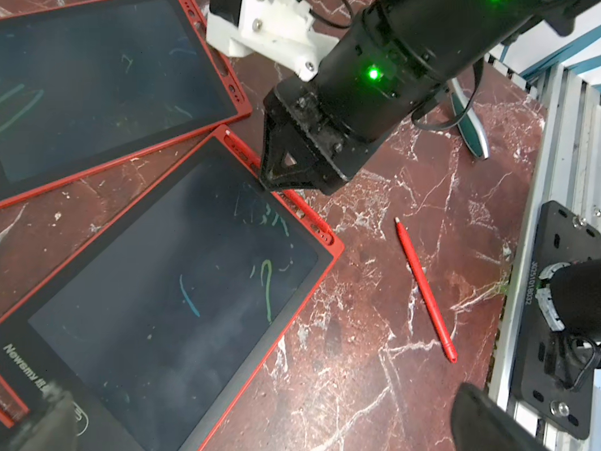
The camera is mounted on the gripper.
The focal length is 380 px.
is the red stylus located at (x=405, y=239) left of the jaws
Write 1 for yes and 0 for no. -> 0
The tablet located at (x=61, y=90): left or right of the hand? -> left
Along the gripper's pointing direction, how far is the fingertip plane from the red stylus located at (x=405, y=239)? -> 221 millimetres
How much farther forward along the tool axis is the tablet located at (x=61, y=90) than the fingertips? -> 236 millimetres
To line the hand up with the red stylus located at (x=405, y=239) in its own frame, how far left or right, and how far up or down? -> right 128 millimetres, then down 107 millimetres
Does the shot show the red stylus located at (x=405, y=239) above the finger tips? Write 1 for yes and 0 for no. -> 1
